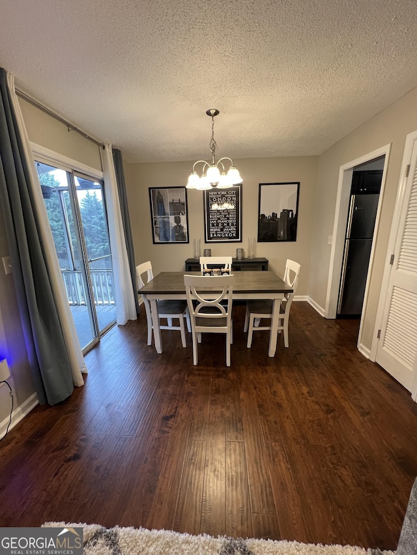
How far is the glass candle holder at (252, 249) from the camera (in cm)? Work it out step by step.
Endpoints: (252, 237), (251, 258)
Physical size ≈ 37.7 cm
Size in pixels = √((252 - 251)² + (258 - 237)²) = 21 px
Focal length ≈ 220 px
Depth = focal length × physical size / size in pixels = 220 × 37.7 / 21 = 395.0 cm
